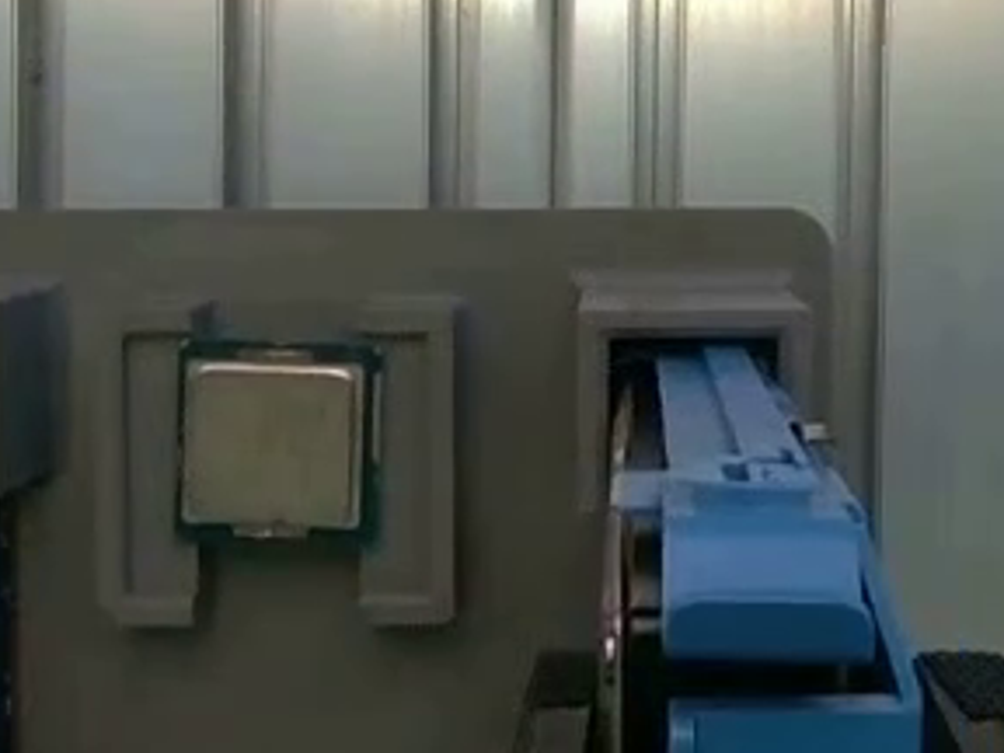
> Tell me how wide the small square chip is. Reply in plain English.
Side to side, the width of the small square chip is about 3.4cm.
